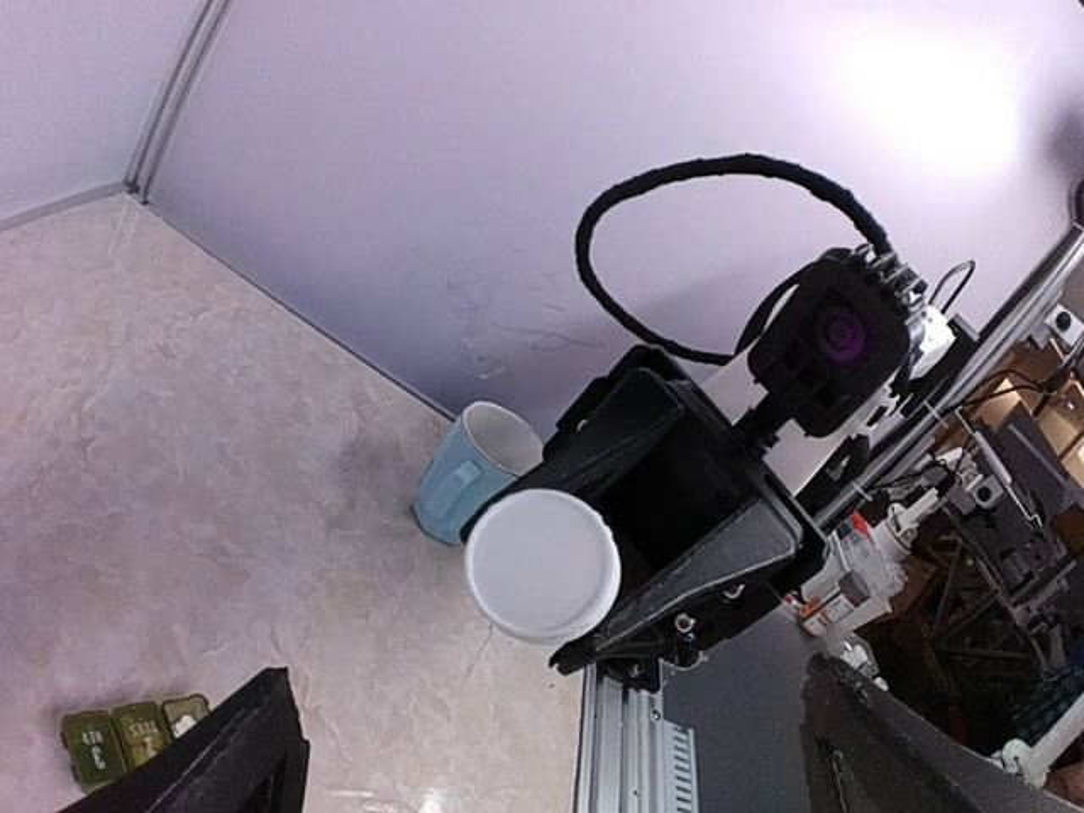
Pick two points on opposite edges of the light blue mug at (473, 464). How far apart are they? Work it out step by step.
Actual span ≈ 12.5 cm
Edge pixels: (418, 520), (520, 418)
Span in the image = √((520 - 418)² + (520 - 418)²) = 144 px
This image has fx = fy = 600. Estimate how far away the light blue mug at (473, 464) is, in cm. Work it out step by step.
Depth = focal length · actual span / span in the image = 600 · 12.5 / 144 = 52.1 cm
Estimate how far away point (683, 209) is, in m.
0.618
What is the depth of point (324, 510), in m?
0.458
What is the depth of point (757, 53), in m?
0.528
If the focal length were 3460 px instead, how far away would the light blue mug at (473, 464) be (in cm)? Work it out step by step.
Depth = focal length · actual span / span in the image = 3460 · 12.5 / 144 = 300.3 cm
